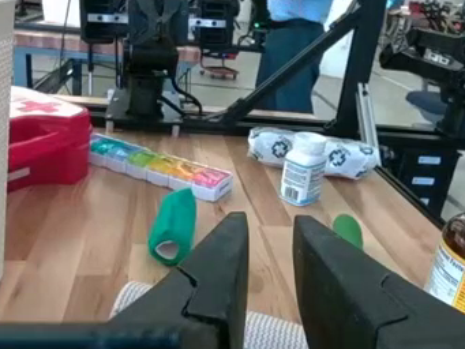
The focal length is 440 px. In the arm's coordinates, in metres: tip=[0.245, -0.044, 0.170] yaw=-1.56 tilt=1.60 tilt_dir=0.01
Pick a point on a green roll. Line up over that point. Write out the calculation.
Green roll: pixel (171, 239)
Spot straight below the gripper: below the picture
Gap right in the picture ≈ -0.055 m
Gap up in the picture ≈ 0.274 m
Picture right, in the arm's axes = (cos(yaw), sin(yaw)) = (cos(-1.56), sin(-1.56)) = (0.011, -1.000)
Picture up, in the arm's axes = (-sin(yaw), cos(yaw)) = (1.000, 0.011)
Move = gap right · picture right + gap up · picture up = -0.055 · (0.011, -1.000) + 0.274 · (1.000, 0.011) = (0.273, 0.058) m
Goal = tip + move = (0.245, -0.044) + (0.273, 0.058) = (0.518, 0.014) m
Length of the move = √(0.273² + 0.058²) = 0.279 m
Lined up before moving (within 0.02 m)? 0.279 ≥ 0.02, so no
